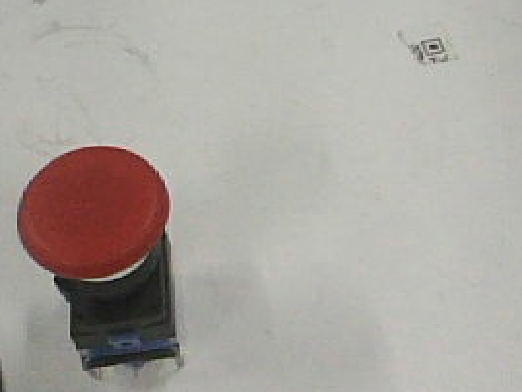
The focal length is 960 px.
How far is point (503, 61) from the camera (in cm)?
36.6
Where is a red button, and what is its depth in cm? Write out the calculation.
Pixel: (94, 208)
Endpoints: (20, 212), (167, 212)
Apparent size = 167 - 20 = 147 px
Physical size ≈ 3.8 cm
Depth = focal length * physical size / apparent size = 960 * 3.8 / 147 = 24.8 cm
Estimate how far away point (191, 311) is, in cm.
31.4
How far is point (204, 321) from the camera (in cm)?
31.1
